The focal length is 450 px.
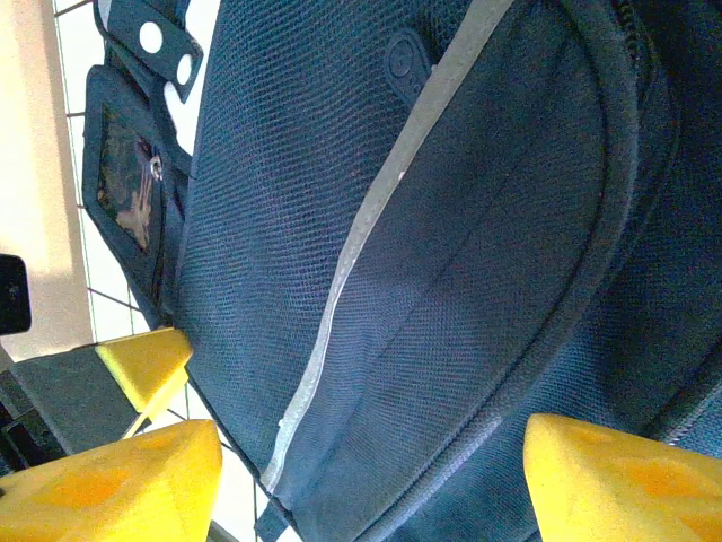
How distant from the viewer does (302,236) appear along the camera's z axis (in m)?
0.15

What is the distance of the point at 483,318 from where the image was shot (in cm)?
10.5

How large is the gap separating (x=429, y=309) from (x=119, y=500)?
0.08 metres

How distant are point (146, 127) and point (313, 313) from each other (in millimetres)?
170

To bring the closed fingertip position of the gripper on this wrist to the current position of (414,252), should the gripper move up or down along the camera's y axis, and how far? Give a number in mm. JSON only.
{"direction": "up", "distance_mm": 41}

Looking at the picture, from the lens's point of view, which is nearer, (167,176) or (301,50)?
(301,50)

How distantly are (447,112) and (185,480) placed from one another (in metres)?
0.10

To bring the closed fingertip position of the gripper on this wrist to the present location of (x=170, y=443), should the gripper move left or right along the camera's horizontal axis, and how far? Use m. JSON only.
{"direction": "left", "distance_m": 0.036}

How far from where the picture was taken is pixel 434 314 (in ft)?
0.38

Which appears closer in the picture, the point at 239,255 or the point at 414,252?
the point at 414,252

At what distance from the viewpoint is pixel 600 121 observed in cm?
9.5

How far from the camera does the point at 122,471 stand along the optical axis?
0.07 m

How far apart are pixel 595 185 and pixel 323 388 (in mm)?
104

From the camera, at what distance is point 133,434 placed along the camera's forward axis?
0.20 meters

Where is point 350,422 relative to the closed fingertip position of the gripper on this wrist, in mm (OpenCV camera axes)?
(-6, 15, 56)

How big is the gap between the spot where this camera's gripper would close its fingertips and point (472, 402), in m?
0.03

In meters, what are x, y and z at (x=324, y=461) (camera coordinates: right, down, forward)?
(-0.014, 0.070, 0.168)

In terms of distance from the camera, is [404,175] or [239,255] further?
[239,255]

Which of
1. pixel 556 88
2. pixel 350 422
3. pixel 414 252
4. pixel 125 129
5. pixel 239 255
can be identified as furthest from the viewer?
pixel 125 129

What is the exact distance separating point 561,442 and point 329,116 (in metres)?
0.10

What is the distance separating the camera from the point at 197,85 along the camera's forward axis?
208 millimetres

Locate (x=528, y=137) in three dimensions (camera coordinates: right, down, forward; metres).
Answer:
(0.039, -0.033, 0.104)

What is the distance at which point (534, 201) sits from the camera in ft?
0.34

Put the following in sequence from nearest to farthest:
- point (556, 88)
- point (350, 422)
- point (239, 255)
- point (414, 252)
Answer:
1. point (556, 88)
2. point (414, 252)
3. point (350, 422)
4. point (239, 255)

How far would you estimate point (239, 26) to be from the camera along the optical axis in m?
0.14

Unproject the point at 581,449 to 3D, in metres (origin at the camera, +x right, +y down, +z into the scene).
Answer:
(0.036, 0.029, 0.073)

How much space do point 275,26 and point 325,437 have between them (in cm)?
13.8
